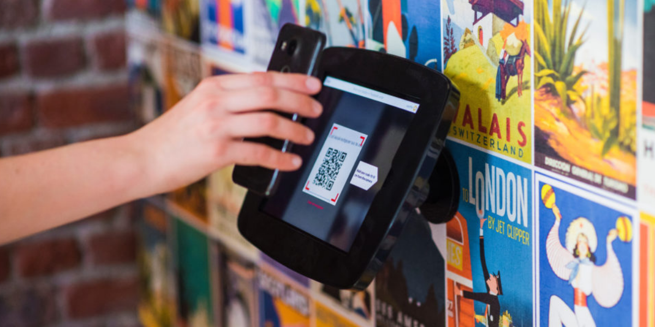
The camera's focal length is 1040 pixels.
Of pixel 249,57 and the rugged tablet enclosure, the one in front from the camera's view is the rugged tablet enclosure.
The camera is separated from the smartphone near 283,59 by 95.7 cm.
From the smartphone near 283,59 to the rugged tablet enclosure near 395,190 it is 17.9 cm.
